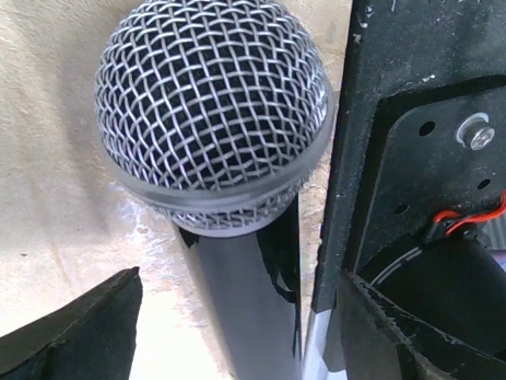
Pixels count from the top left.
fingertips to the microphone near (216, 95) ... 3 in
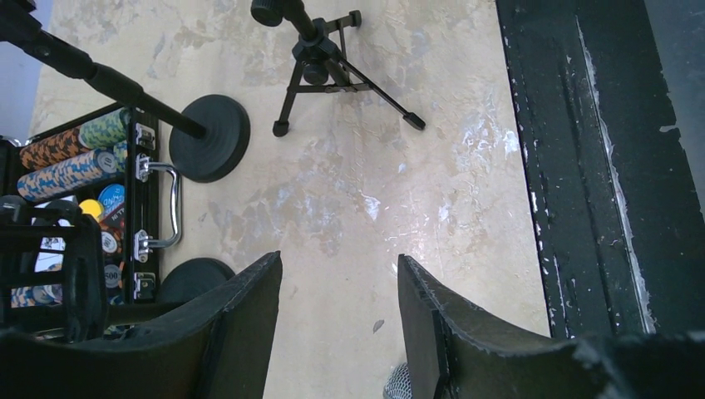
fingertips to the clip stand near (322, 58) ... 8 in
